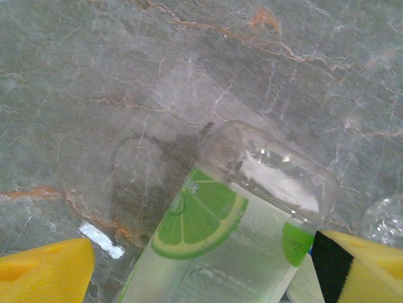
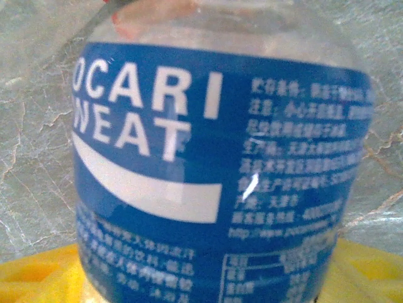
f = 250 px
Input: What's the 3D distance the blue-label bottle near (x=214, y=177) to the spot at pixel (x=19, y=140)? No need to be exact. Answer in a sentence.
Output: The vector from the blue-label bottle near (x=214, y=177) to the spot at pixel (x=19, y=140) has a length of 11 cm.
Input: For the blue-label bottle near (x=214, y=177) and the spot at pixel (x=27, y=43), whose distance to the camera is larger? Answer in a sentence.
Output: Comparing the spot at pixel (x=27, y=43) and the blue-label bottle near (x=214, y=177), the more distant object is the spot at pixel (x=27, y=43).
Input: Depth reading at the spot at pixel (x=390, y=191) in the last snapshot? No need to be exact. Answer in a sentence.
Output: The distance from the camera to the spot at pixel (x=390, y=191) in the last snapshot comes out to 9 cm.
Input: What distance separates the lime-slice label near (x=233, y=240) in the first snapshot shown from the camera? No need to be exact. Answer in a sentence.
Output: The lime-slice label near (x=233, y=240) in the first snapshot shown sits 9 cm from the camera.
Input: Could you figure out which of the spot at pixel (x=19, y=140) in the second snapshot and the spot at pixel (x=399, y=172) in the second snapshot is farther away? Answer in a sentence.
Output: Looking at the spot at pixel (x=19, y=140) in the second snapshot and the spot at pixel (x=399, y=172) in the second snapshot, the one further back is the spot at pixel (x=19, y=140) in the second snapshot.
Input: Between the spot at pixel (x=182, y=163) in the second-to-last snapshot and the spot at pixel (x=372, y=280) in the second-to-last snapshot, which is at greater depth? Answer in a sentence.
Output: Of the spot at pixel (x=182, y=163) in the second-to-last snapshot and the spot at pixel (x=372, y=280) in the second-to-last snapshot, the one with the larger depth is the spot at pixel (x=182, y=163) in the second-to-last snapshot.
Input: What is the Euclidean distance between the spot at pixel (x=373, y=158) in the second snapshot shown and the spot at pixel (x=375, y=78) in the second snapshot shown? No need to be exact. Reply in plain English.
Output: Straight-line distance, the spot at pixel (x=373, y=158) in the second snapshot shown to the spot at pixel (x=375, y=78) in the second snapshot shown: 3 cm.
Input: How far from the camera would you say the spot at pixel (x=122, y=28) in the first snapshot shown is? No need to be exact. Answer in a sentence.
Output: As far as I can tell, the spot at pixel (x=122, y=28) in the first snapshot shown is 14 cm from the camera.
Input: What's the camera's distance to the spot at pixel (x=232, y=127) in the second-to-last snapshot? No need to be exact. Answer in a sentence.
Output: Along the camera's viewing axis, the spot at pixel (x=232, y=127) in the second-to-last snapshot is 14 cm out.
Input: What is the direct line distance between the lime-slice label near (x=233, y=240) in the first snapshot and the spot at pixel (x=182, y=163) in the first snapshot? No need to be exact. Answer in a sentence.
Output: The Euclidean distance from the lime-slice label near (x=233, y=240) in the first snapshot to the spot at pixel (x=182, y=163) in the first snapshot measures 6 cm.
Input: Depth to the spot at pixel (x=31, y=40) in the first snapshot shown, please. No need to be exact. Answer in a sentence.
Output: The spot at pixel (x=31, y=40) in the first snapshot shown lies at roughly 14 cm from the camera.
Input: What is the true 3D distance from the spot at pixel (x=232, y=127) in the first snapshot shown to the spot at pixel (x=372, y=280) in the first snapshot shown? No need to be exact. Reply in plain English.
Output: Straight-line distance, the spot at pixel (x=232, y=127) in the first snapshot shown to the spot at pixel (x=372, y=280) in the first snapshot shown: 10 cm.
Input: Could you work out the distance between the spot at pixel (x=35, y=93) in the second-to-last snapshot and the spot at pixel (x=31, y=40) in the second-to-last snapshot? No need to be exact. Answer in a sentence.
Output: The actual distance between the spot at pixel (x=35, y=93) in the second-to-last snapshot and the spot at pixel (x=31, y=40) in the second-to-last snapshot is close to 3 cm.
